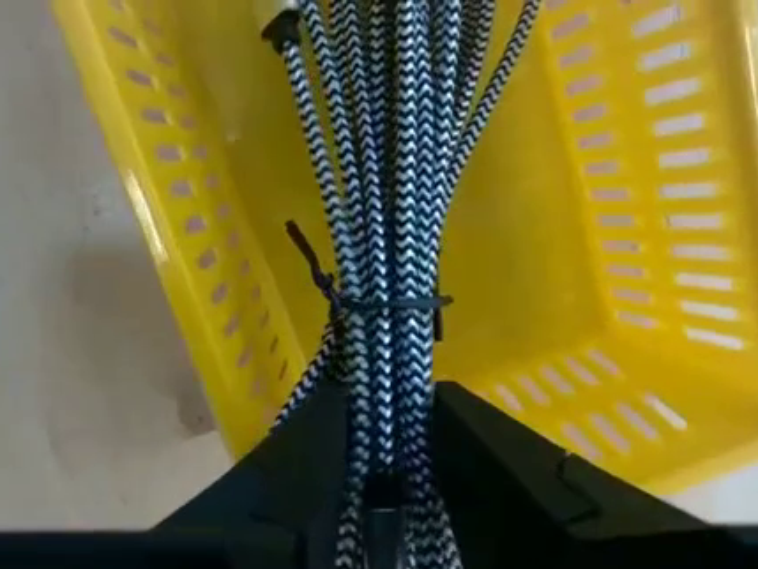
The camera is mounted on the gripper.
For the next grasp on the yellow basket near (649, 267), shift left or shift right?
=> My answer: right.
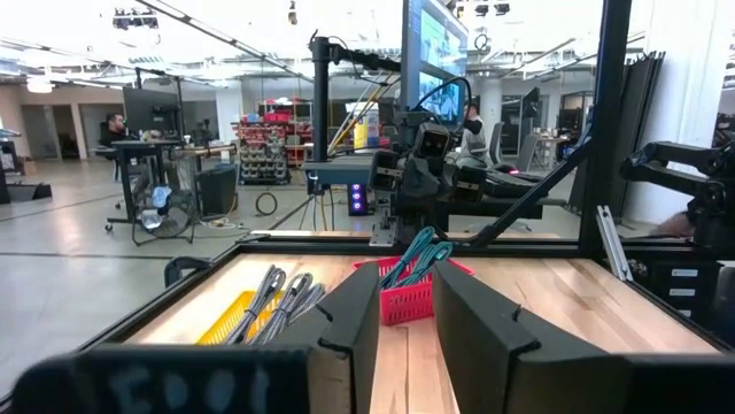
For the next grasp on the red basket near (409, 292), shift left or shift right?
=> My answer: right.
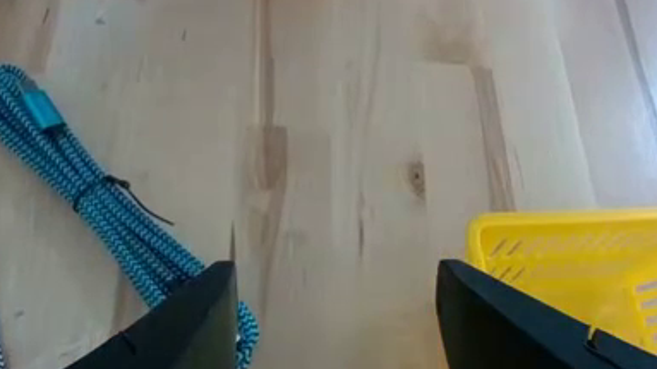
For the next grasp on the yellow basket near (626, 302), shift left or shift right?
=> My answer: right.
